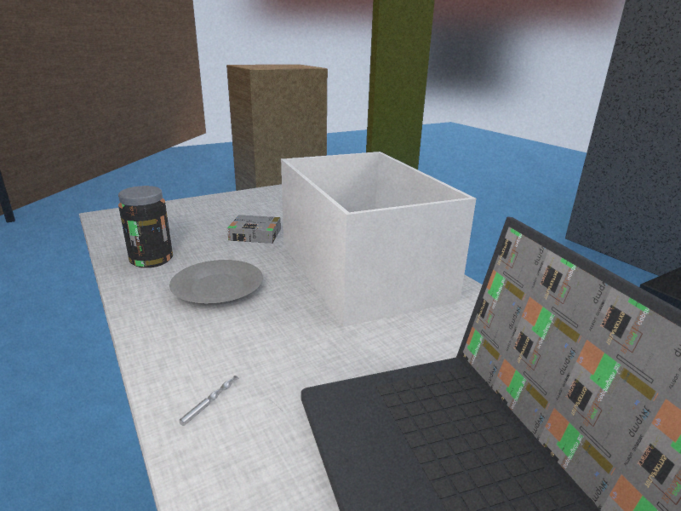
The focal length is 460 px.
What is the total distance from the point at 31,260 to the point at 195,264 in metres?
2.102

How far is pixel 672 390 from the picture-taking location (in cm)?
34.0

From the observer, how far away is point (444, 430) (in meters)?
0.472

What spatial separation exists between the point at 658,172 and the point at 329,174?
85.20 inches

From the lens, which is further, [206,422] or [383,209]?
[383,209]

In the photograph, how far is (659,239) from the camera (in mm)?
2363

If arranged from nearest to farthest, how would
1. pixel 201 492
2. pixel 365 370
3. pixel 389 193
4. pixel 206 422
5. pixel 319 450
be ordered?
pixel 201 492
pixel 319 450
pixel 206 422
pixel 365 370
pixel 389 193

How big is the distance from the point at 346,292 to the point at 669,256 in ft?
7.799

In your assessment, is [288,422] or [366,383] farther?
[366,383]

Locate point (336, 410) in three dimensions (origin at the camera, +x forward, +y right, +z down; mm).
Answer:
(494, -4, 166)

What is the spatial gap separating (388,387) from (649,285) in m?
1.345

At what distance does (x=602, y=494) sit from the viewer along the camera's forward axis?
0.387 m

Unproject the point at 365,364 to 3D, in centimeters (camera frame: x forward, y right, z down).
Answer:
(58.4, 3.2, 13.7)

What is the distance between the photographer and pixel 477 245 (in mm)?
2700

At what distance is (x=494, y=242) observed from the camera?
2751mm

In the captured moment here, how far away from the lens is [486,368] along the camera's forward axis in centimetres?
53.0

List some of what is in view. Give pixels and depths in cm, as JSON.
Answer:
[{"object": "jar", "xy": [145, 226], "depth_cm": 76.7}, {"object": "plate", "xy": [216, 281], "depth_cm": 75.9}, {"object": "box", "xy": [254, 229], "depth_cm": 90.2}]

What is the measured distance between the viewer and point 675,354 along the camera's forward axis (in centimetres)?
34.0
